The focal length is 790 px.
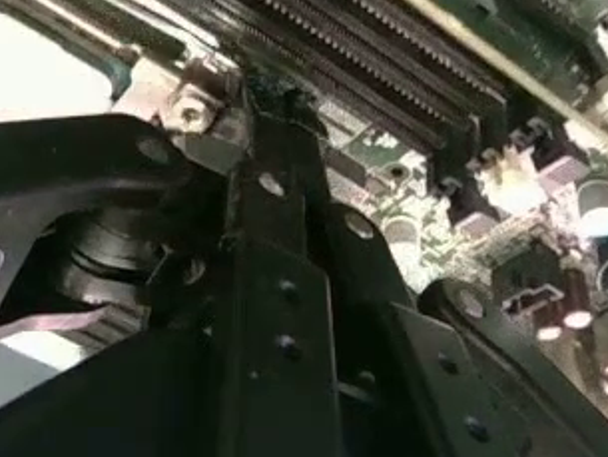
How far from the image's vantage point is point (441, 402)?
8.6cm

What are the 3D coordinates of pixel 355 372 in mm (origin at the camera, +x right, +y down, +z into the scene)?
(6, 18, 101)

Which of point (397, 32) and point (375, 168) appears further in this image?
point (375, 168)

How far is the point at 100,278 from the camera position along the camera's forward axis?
10.8 cm

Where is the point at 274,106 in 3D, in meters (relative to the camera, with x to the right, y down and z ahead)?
(-0.006, -0.023, 0.146)

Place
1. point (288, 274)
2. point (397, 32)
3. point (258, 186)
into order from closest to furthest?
point (288, 274), point (258, 186), point (397, 32)

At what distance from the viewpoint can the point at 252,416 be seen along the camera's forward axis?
71 mm

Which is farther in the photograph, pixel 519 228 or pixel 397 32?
pixel 519 228

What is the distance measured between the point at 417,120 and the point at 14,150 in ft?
0.276

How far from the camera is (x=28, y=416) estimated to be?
0.067 m

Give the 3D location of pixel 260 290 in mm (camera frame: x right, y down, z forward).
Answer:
(-5, 7, 88)

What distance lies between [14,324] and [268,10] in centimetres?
7.2

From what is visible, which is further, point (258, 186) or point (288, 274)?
point (258, 186)

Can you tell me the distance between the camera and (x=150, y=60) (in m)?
0.146

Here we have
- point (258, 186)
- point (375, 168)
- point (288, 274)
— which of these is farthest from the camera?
point (375, 168)

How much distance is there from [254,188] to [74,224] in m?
0.026

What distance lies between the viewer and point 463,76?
14.7 centimetres

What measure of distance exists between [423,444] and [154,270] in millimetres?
46

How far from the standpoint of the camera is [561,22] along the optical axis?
13.8 centimetres

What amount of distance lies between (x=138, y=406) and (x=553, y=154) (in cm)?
9.1

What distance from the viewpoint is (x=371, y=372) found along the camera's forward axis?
98mm

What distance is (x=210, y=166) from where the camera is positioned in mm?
122

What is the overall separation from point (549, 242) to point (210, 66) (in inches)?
3.38
